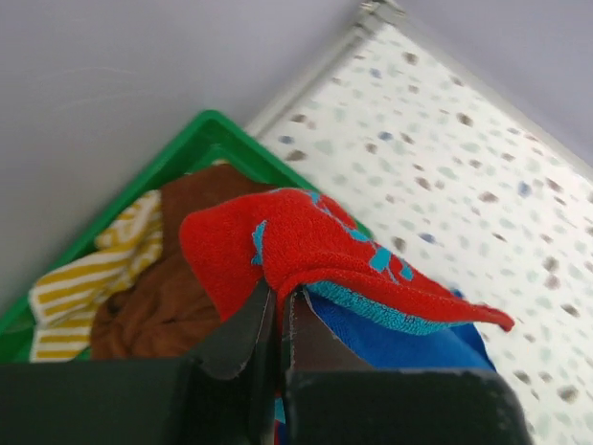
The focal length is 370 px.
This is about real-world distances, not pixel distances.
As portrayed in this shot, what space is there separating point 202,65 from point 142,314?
0.26m

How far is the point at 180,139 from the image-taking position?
1.339 feet

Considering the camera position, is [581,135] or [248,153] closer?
[248,153]

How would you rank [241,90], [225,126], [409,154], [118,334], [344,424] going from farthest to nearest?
[409,154], [241,90], [225,126], [118,334], [344,424]

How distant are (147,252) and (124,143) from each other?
0.11m

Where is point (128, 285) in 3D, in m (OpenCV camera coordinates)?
(-0.175, 0.066, 0.392)

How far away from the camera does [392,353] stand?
14.2 cm

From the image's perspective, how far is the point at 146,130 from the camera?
365 mm

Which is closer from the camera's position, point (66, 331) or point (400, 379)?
point (400, 379)

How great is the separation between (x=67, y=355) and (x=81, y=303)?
2.90 inches

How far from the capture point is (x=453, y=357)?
6.15 inches

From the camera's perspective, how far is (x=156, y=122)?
36.7cm

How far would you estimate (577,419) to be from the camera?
1.427ft

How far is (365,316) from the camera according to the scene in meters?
0.14

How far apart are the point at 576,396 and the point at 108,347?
0.54m

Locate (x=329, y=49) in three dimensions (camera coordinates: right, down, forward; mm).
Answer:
(48, -253, 542)

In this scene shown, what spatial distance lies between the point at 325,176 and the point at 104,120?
26.1 cm

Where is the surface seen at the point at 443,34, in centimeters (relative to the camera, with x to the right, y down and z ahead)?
(21.3, -27.3, 53.4)

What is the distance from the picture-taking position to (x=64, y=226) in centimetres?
36.6

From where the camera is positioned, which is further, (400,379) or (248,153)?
(248,153)

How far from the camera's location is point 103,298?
0.39m

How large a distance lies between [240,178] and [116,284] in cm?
17.5

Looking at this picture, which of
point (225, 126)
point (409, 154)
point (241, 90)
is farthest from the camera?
point (409, 154)
